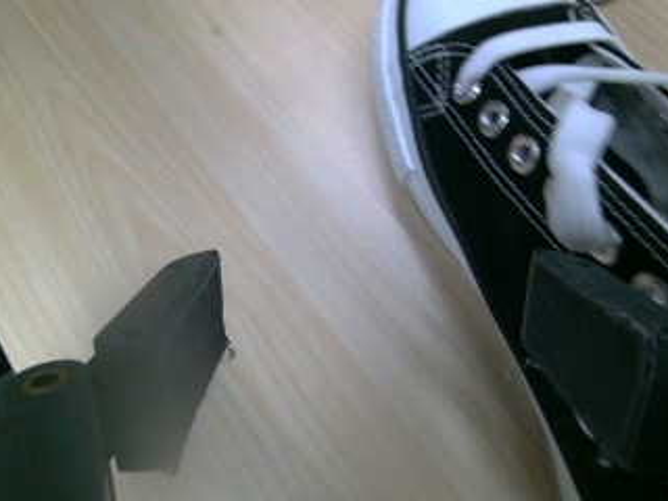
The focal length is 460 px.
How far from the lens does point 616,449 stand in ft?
0.230

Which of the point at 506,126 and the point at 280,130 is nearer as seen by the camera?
the point at 506,126

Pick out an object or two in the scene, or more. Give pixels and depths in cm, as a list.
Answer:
- shoe [560,197]: 9.6 cm

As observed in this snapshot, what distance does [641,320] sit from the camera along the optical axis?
0.221 ft

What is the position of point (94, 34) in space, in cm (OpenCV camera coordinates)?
(-11.6, -10.5, 21.8)

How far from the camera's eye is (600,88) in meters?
0.132

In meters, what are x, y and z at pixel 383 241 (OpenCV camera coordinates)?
(0.019, -0.004, 0.179)

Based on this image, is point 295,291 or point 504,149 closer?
point 504,149

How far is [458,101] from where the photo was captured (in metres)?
0.141

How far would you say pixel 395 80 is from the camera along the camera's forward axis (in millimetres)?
157

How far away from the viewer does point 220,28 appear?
0.213 meters

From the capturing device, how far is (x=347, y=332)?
171 mm

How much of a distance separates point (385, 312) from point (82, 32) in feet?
0.650

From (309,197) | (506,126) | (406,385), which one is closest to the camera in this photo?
(506,126)

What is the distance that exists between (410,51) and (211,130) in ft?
0.302

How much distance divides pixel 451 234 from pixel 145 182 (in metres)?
0.130

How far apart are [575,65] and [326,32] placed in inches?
4.62

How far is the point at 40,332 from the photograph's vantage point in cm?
18.0
